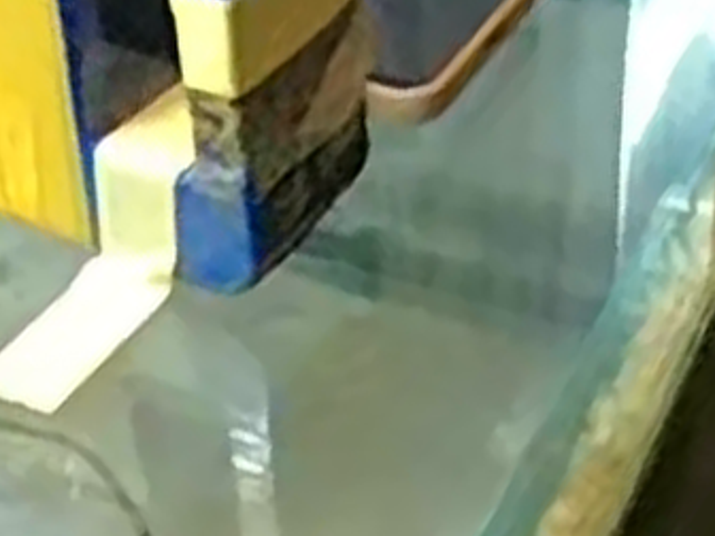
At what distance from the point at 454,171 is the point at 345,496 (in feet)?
0.52

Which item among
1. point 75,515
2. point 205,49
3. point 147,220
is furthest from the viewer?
point 75,515

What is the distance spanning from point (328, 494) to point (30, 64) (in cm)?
23.0

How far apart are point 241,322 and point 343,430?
0.06 metres

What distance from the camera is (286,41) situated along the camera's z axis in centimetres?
33.5

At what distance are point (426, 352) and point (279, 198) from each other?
0.815 ft

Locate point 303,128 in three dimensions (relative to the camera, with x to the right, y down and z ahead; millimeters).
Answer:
(-11, -29, 349)

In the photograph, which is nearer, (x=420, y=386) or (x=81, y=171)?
(x=81, y=171)

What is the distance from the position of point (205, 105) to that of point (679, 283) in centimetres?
10.7

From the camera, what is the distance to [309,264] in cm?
61.7

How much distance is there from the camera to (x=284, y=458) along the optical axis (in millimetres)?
550

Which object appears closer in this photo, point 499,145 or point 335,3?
point 335,3

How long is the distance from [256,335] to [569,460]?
280mm

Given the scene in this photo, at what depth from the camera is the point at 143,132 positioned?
354 millimetres

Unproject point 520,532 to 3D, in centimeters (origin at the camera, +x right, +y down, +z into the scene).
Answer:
(3.0, 4.8, 31.0)

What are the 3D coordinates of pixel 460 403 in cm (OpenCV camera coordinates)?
(3.5, 4.5, 57.0)

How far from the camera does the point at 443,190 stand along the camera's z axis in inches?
25.35

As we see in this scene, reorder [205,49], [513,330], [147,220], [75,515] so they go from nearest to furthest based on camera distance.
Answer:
[205,49] < [147,220] < [75,515] < [513,330]

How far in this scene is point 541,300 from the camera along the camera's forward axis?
1.971 feet

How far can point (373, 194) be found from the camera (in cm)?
63.7

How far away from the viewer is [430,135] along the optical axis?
0.65m

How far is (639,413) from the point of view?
1.092ft

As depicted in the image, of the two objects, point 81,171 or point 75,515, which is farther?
point 75,515
